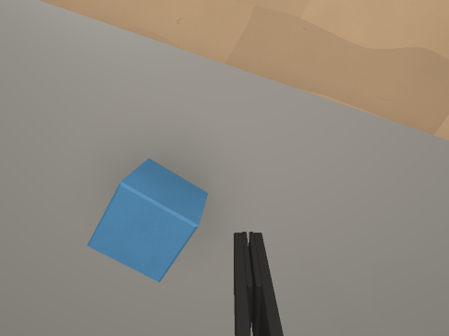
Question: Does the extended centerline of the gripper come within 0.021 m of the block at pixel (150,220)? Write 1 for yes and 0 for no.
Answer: 0

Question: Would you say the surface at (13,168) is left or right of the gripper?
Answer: Left

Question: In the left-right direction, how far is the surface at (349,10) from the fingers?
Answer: 5.4 cm right

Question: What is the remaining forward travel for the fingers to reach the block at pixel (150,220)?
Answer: 2.4 cm

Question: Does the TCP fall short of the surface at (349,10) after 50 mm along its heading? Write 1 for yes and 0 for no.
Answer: 1

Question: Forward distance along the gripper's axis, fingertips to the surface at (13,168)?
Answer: 7.0 cm

